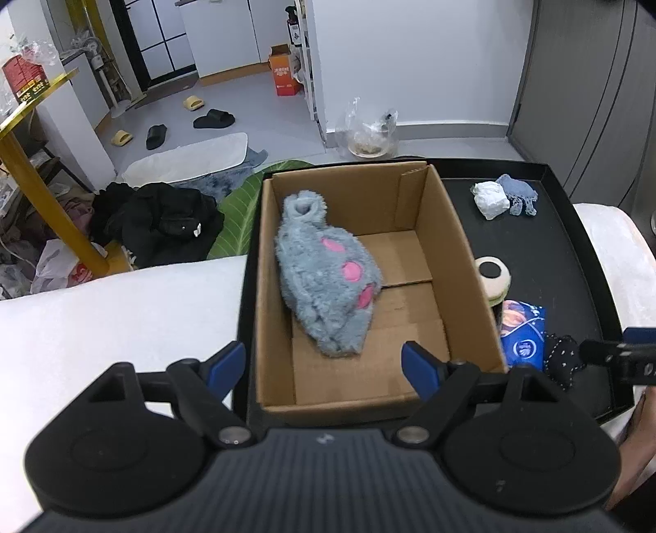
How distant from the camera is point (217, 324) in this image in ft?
0.994

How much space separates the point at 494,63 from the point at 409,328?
1.298 m

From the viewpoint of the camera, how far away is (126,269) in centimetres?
91.4

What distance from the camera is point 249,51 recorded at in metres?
1.717

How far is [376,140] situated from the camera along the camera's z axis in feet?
3.447

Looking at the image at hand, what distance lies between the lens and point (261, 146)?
4.190 feet

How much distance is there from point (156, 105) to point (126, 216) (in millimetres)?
1672

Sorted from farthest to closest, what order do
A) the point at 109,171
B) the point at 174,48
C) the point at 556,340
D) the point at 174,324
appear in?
the point at 174,48, the point at 109,171, the point at 174,324, the point at 556,340

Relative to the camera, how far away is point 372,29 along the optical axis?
80.9 cm

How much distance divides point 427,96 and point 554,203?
961 millimetres

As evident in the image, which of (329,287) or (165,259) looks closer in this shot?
(329,287)

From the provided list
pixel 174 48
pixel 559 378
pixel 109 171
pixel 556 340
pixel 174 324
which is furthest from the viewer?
pixel 174 48

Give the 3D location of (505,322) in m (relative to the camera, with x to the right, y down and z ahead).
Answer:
(0.176, 0.048, 0.255)

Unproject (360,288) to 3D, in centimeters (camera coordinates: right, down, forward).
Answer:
(3.1, 1.2, 25.1)

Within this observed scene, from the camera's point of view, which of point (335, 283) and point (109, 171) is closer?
point (335, 283)

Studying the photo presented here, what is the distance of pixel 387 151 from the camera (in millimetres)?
1087

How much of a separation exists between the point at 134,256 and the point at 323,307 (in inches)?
33.48

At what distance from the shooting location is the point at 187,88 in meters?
1.912

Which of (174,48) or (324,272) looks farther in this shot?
(174,48)

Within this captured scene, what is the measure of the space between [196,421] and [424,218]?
0.909ft

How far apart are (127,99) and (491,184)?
3020mm

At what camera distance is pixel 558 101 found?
794mm

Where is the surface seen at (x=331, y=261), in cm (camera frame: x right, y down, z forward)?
(0.6, -1.0, 24.2)
